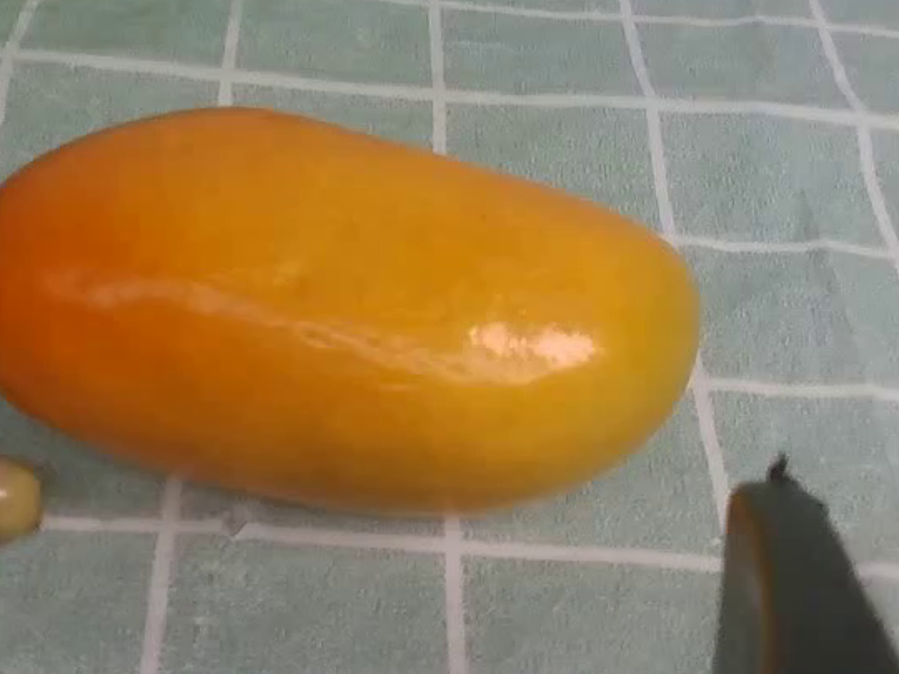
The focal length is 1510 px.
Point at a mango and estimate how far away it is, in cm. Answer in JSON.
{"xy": [330, 320], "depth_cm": 21.3}
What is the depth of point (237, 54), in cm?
34.2
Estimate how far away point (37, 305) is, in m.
0.218
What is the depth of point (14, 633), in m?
0.232
